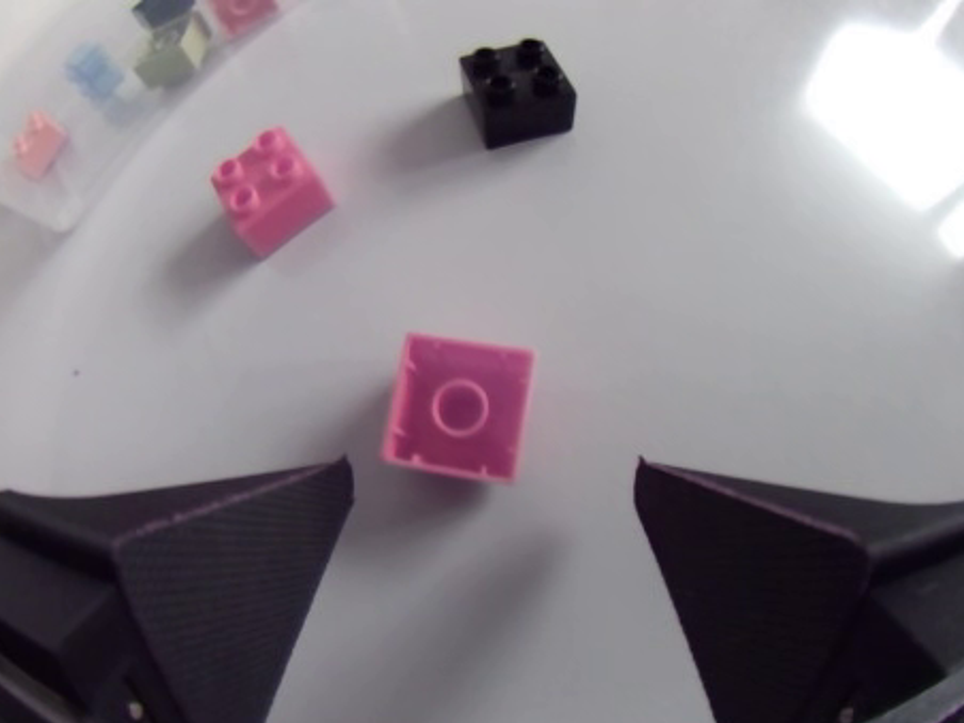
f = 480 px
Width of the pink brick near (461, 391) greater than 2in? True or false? False.
